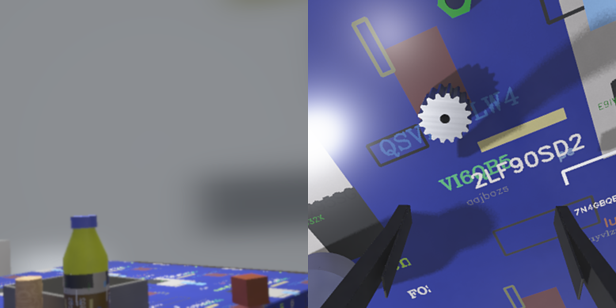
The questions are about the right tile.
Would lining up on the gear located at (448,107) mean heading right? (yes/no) No.
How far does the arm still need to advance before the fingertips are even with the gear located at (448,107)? 0.8in.
